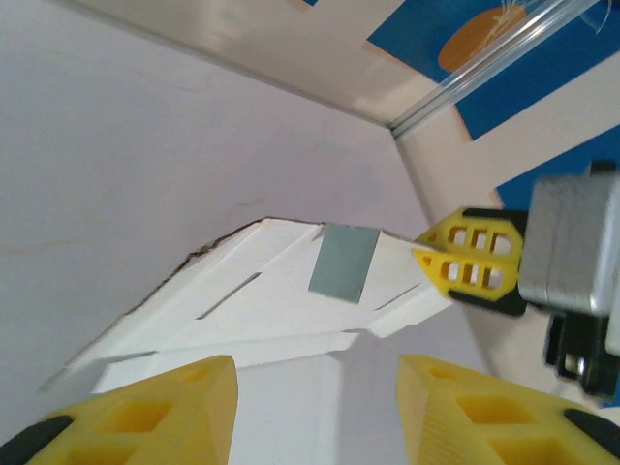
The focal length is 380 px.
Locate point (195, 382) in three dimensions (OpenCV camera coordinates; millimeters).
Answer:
(-23, 31, 77)

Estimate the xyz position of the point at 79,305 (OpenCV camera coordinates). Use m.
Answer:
(-0.186, 0.060, 0.305)

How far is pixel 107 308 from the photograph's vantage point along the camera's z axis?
12.49 inches

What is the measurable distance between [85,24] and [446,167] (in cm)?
69.0

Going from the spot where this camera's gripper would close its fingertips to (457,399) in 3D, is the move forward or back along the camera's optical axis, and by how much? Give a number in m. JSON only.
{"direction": "back", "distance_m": 0.025}

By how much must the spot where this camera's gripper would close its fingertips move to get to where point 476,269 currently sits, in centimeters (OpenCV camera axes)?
(8.5, -1.5, 10.5)

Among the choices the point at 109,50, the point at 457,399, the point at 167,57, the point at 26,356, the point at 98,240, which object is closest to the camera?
the point at 457,399

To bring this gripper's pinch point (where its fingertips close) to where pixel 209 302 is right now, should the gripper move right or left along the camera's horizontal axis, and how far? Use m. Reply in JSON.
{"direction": "left", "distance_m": 0.056}

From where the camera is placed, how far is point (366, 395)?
467 millimetres

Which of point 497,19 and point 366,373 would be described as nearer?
point 366,373

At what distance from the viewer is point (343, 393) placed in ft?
1.46

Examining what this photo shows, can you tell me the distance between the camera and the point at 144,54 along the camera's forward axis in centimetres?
46.8

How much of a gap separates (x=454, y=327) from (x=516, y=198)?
0.28 meters

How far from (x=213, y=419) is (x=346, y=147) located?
65.3cm

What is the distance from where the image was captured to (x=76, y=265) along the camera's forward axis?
31.6 centimetres

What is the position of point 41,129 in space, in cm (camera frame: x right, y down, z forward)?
(-24.7, -9.4, 34.5)

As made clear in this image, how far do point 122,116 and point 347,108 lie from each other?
48.9cm

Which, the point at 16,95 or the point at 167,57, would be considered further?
the point at 167,57

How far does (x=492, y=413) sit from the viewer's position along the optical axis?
0.234 ft

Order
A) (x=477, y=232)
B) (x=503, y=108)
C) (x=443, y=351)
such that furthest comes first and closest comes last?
(x=503, y=108), (x=443, y=351), (x=477, y=232)

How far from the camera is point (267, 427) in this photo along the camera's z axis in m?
0.36

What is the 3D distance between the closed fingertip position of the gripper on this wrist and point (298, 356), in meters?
0.34

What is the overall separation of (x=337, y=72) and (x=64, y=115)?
1.519 ft

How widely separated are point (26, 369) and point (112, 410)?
10.52 inches

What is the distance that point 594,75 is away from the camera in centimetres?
64.6

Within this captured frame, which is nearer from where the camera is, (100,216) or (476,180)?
(100,216)

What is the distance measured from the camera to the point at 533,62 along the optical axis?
0.71 m
